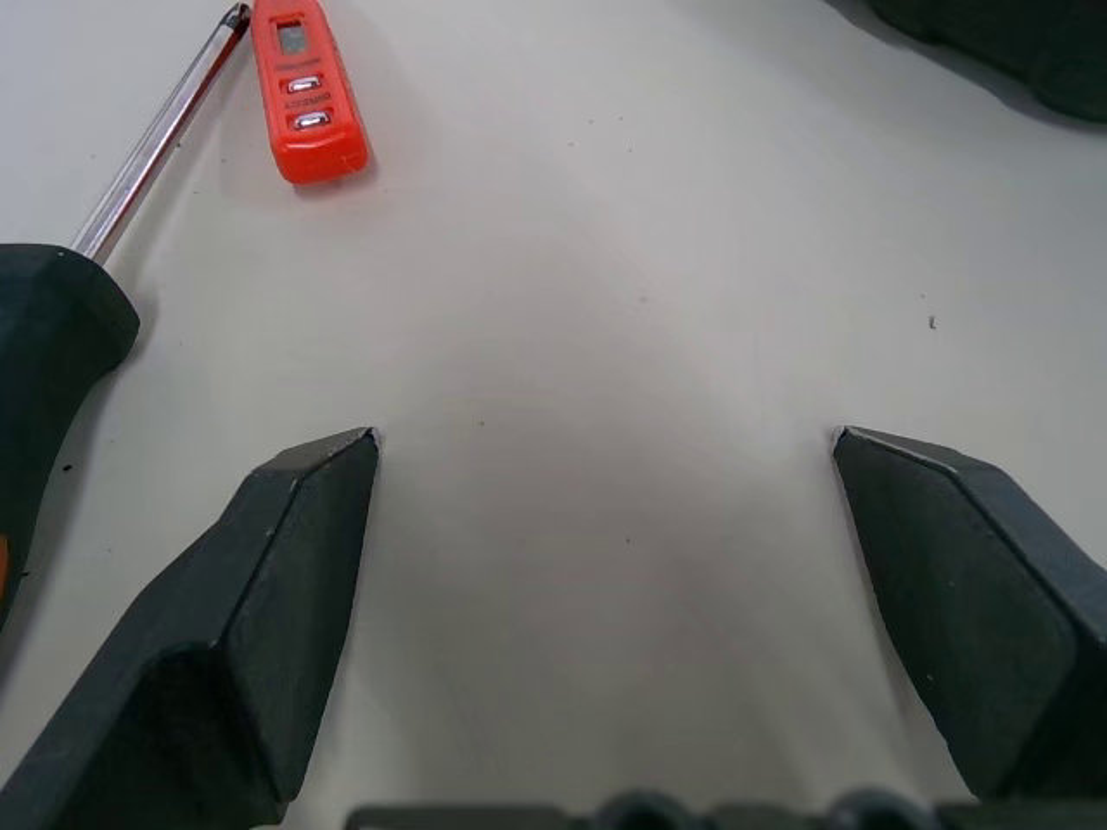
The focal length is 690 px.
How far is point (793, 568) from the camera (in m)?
0.093
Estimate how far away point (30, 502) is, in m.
0.096
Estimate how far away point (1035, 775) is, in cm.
6.3
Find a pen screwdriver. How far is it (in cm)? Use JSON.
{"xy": [307, 95], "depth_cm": 13.7}
